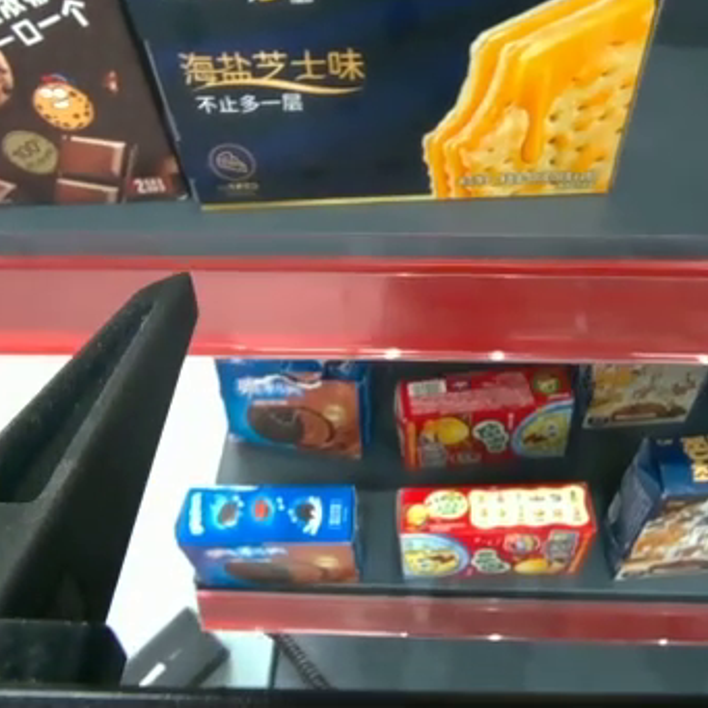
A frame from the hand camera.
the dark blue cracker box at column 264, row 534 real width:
134 mm
